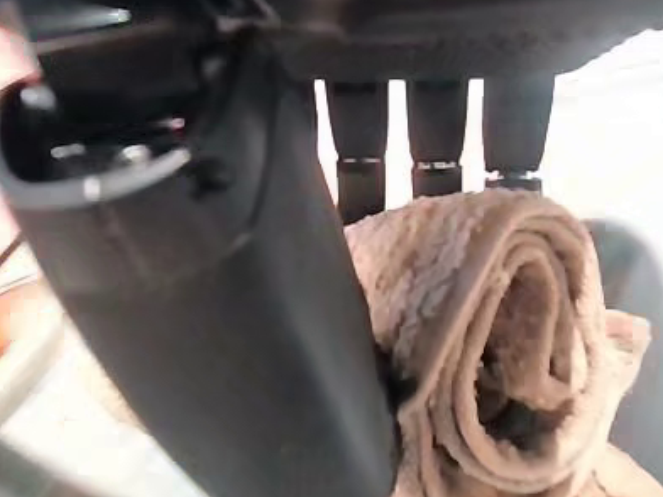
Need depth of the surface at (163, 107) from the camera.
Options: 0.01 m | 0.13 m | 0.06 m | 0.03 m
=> 0.06 m
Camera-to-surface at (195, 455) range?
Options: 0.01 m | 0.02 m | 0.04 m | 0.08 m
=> 0.08 m
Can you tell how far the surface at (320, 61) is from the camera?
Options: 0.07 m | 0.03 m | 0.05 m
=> 0.07 m
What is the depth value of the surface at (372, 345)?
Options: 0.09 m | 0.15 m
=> 0.09 m
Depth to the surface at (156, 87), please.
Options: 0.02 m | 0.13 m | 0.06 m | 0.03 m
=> 0.06 m
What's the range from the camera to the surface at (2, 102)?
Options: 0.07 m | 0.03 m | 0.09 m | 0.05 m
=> 0.07 m
